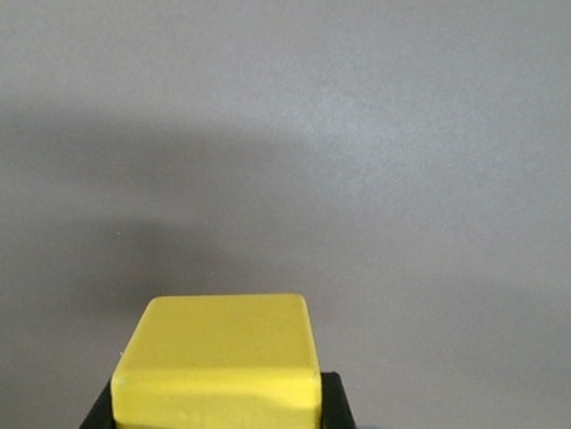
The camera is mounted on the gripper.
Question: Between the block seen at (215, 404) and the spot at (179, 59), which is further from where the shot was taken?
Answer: the spot at (179, 59)

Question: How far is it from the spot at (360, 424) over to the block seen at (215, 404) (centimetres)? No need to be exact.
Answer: 24 cm

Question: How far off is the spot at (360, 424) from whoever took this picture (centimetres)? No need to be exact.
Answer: 35 cm

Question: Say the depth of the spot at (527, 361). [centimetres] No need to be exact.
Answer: 34 cm

